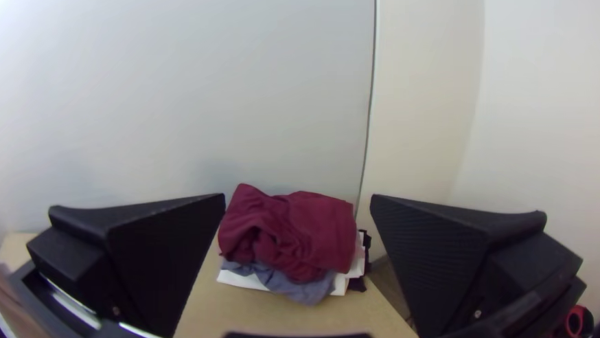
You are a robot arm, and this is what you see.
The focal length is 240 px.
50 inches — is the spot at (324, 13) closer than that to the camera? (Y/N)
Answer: Y.
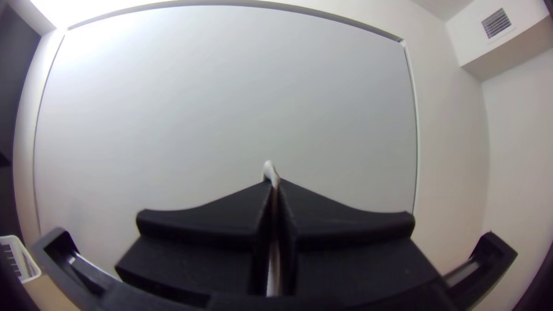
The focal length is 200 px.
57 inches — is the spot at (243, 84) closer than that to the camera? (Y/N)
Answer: Y.
